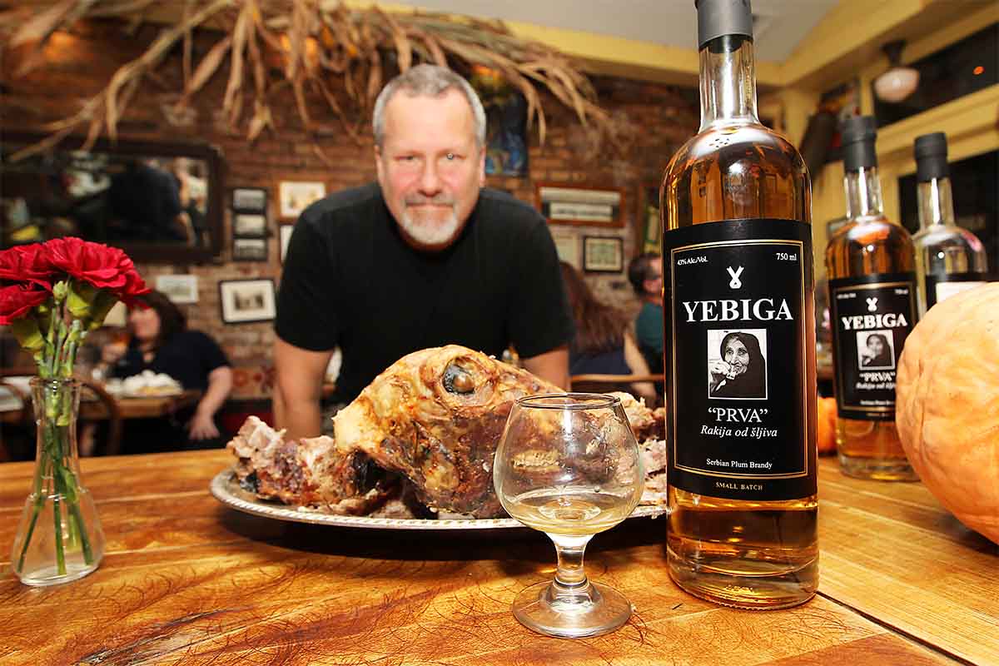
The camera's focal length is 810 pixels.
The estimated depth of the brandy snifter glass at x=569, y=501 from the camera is 42cm.
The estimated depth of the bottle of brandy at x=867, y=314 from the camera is 67cm.
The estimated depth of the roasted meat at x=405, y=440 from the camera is 49cm.
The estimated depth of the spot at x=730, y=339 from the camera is 43cm.
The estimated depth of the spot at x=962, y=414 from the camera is 47cm.
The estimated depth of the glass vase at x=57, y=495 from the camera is 53cm.
